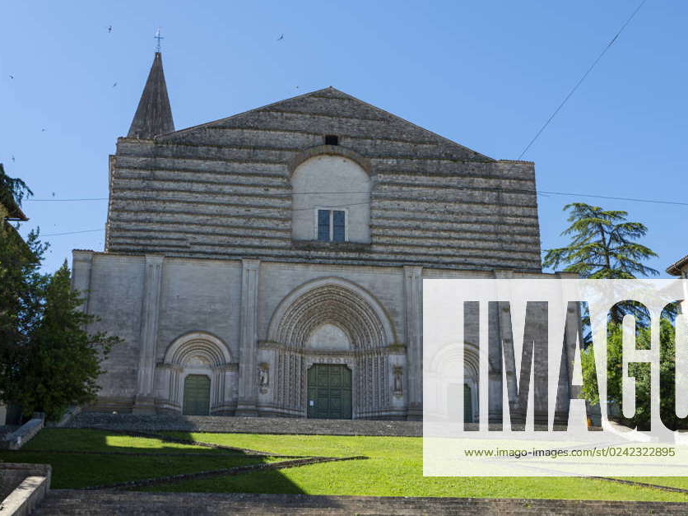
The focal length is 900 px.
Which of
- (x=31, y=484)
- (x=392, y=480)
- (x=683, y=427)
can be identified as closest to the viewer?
(x=31, y=484)

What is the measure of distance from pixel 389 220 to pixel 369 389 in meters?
6.03

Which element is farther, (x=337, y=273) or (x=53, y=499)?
(x=337, y=273)

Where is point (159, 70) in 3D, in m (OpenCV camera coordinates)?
(-9.33, -9.48, 45.47)

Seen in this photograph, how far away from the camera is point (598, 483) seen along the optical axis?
623 inches

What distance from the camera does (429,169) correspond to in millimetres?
31667

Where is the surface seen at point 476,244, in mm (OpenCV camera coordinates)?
(4512, -450, 30782)

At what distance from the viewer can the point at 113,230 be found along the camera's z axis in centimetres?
2927

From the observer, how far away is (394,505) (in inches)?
528

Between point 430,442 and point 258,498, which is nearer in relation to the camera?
point 258,498

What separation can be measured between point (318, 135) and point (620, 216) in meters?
12.2

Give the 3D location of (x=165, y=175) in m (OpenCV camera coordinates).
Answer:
(-6.00, -2.76, 30.18)

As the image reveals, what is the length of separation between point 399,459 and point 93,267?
13851 millimetres

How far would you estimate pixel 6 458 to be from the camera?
55.2 feet

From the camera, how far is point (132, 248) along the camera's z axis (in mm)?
29100

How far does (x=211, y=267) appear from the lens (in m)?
28.5

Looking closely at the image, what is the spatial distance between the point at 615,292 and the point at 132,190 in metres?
17.4

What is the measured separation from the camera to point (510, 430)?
80.5ft

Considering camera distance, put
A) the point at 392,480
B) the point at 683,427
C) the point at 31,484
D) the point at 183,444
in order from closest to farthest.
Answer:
the point at 31,484 → the point at 392,480 → the point at 183,444 → the point at 683,427

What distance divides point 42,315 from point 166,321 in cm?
889

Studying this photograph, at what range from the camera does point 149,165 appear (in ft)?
99.2

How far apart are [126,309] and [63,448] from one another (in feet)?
32.2

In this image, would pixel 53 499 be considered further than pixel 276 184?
No
